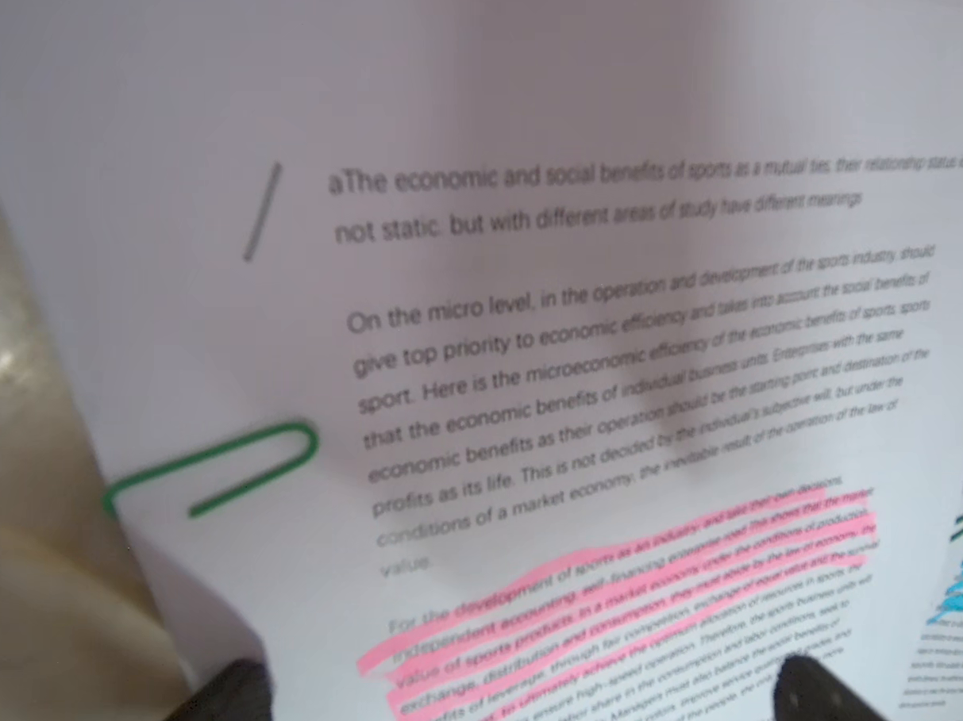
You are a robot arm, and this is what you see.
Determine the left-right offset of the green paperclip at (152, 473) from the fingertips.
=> 5 cm to the left
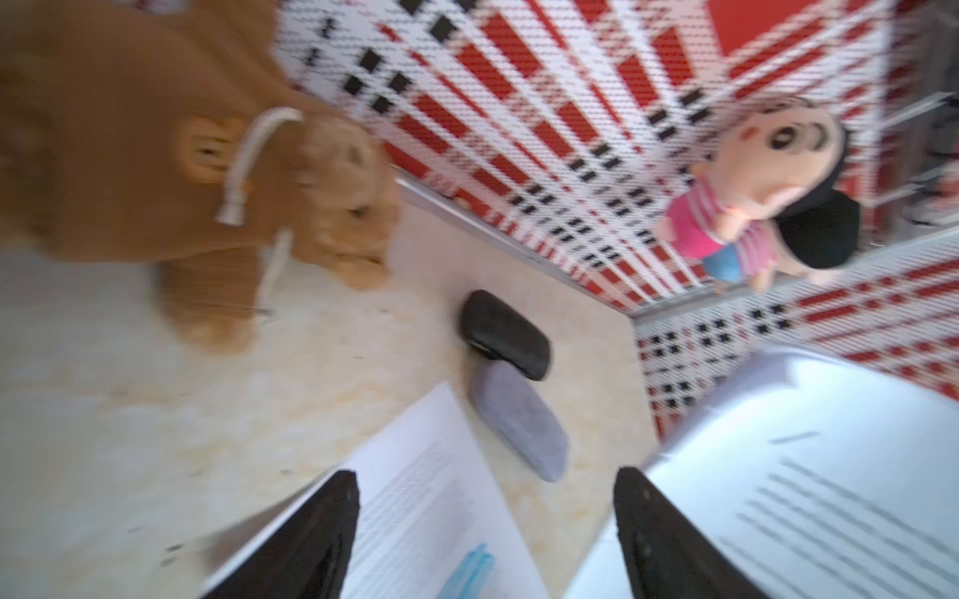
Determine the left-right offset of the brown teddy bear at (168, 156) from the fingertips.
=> 16 cm to the left
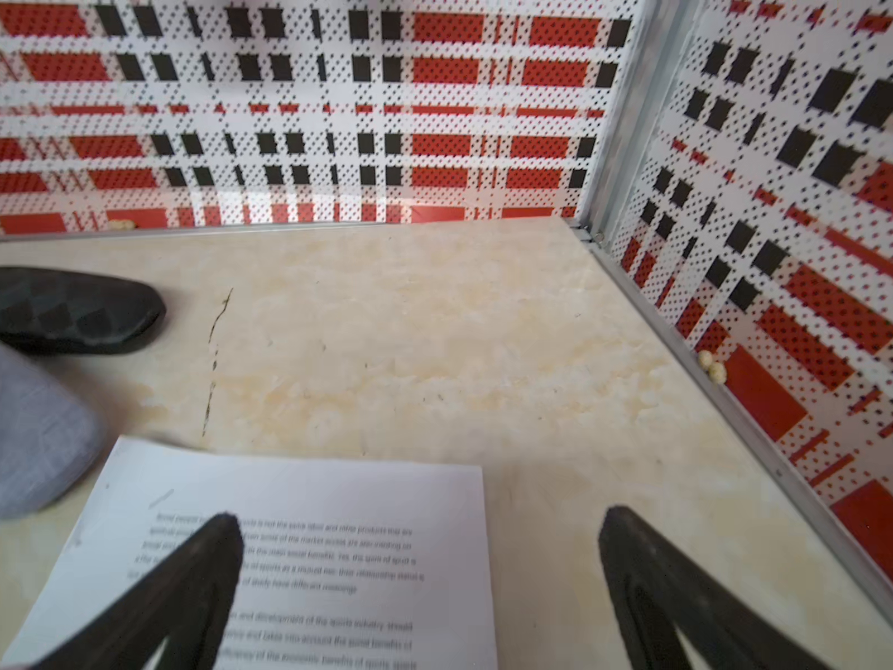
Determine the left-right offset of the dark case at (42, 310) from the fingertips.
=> 27 cm to the left
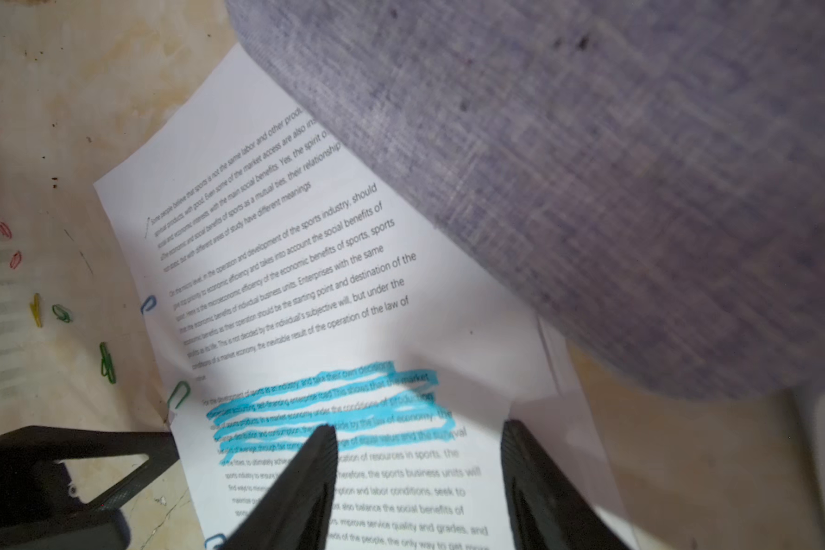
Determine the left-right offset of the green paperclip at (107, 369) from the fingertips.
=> 22 cm to the left
